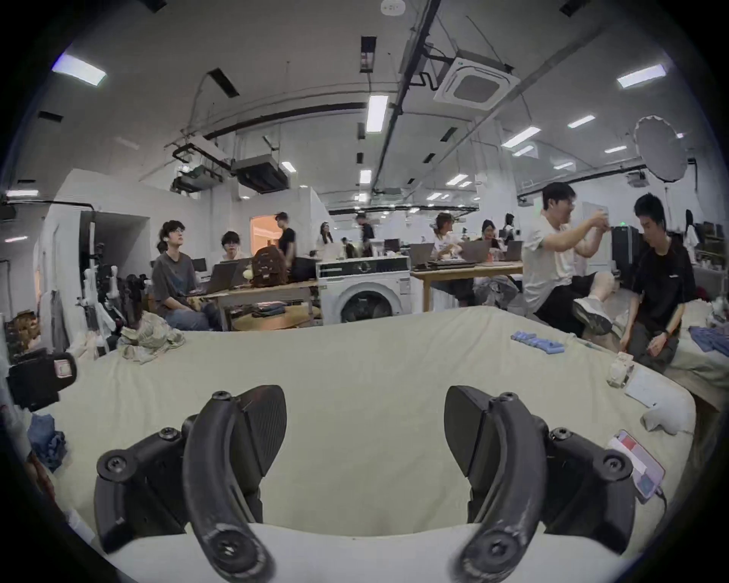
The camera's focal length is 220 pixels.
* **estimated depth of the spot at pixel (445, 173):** 7.05 meters
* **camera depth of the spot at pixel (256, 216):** 5.68 meters
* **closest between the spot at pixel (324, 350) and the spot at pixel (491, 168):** The spot at pixel (324, 350)
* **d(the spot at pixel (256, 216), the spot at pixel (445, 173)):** 6.83 meters
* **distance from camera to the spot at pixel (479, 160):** 5.27 meters
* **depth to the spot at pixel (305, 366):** 0.58 meters
